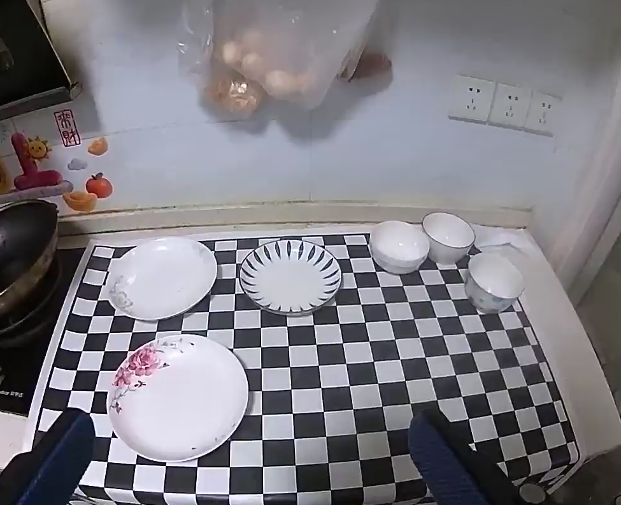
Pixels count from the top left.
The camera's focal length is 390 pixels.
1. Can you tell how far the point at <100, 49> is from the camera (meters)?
I'd say 0.529 m.
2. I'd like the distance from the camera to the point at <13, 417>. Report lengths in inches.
The depth is 17.2 in.
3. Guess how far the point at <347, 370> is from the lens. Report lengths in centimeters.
55.5 cm from the camera.
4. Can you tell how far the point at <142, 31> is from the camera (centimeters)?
It's roughly 52.3 cm from the lens.
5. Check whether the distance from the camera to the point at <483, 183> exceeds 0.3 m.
Yep.
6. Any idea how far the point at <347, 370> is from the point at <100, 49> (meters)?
roughly 0.662 m
